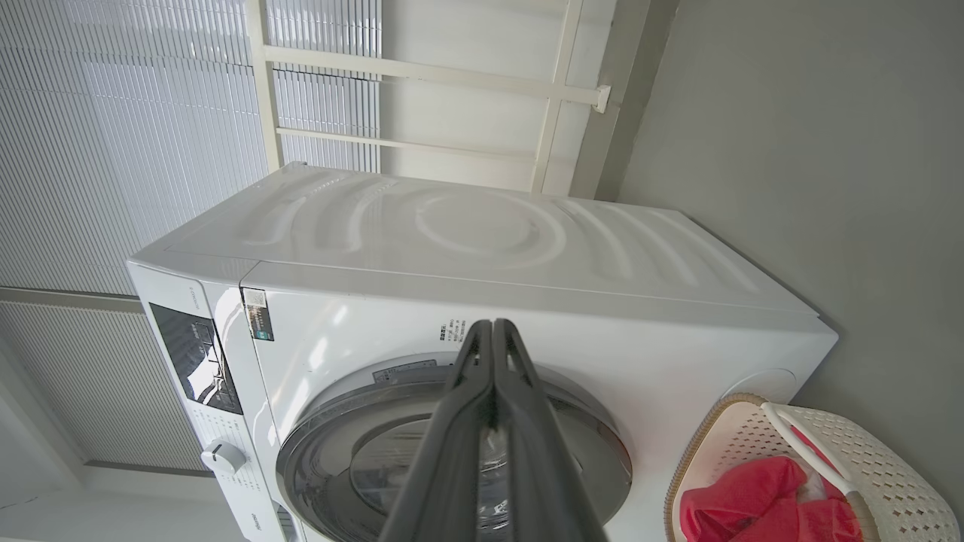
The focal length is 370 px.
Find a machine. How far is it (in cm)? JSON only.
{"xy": [316, 290], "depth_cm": 37.9}
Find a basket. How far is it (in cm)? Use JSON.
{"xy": [721, 450], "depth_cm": 47.5}
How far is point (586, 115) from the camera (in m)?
1.148
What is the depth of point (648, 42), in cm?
94.6
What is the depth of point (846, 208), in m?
0.437
